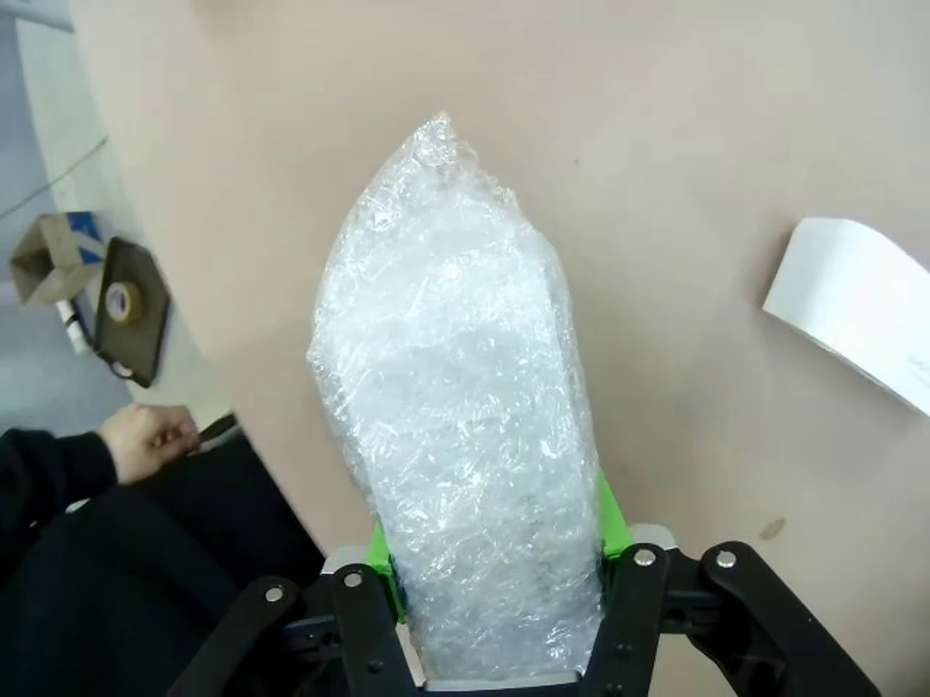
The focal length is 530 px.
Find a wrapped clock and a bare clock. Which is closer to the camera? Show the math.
Wrapped clock: pixel (467, 434), depth ≈ 10.4 cm
Bare clock: pixel (858, 314), depth ≈ 15.2 cm
Depths: 10.4 < 15.2
Closer: wrapped clock
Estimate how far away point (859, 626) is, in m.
0.247
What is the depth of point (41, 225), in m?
1.109
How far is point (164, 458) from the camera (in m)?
0.420
